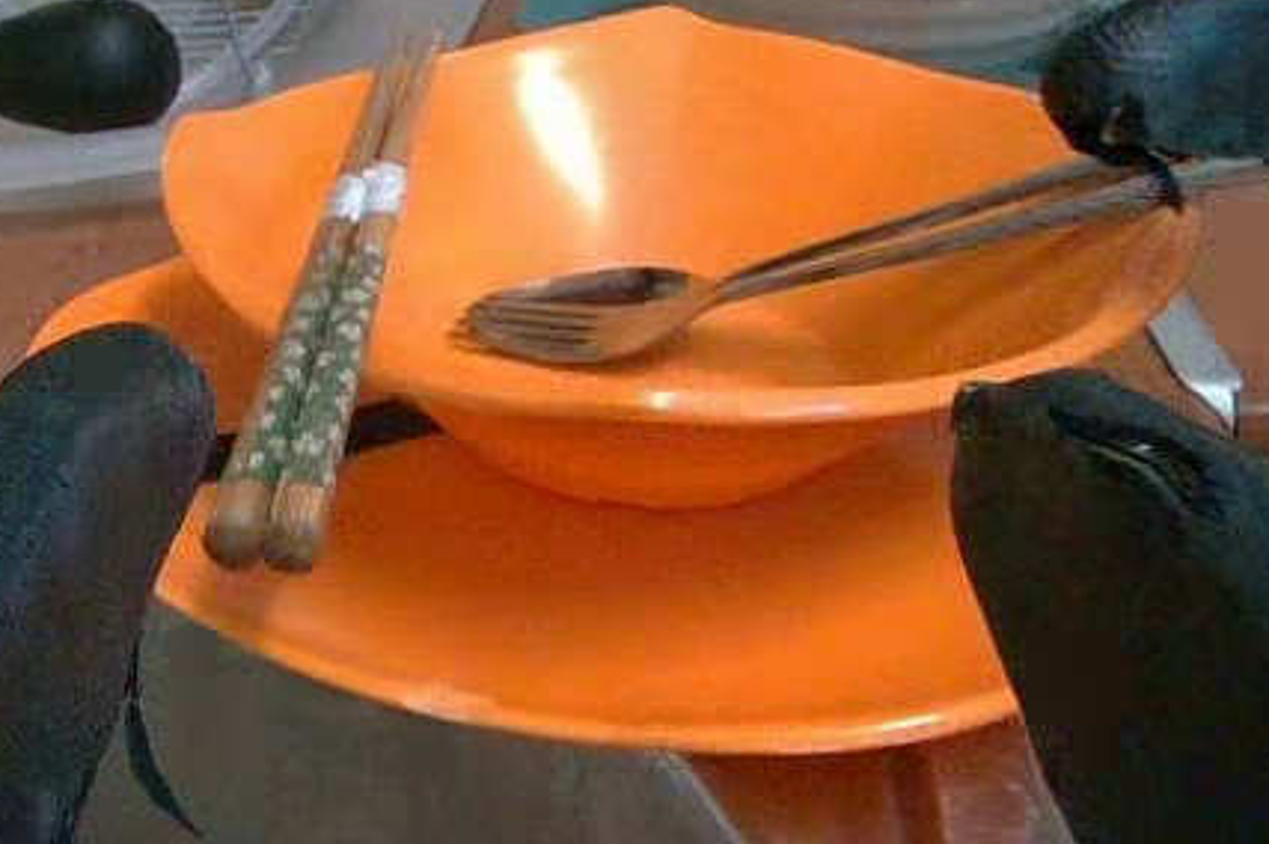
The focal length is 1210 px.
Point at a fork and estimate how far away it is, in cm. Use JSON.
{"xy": [583, 319], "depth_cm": 27.3}
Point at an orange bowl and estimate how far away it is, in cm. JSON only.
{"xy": [649, 135], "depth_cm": 31.6}
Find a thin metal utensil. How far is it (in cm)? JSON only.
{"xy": [307, 491], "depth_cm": 14.3}
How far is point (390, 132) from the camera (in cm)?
24.5
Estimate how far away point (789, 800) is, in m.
0.19
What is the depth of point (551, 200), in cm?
31.1
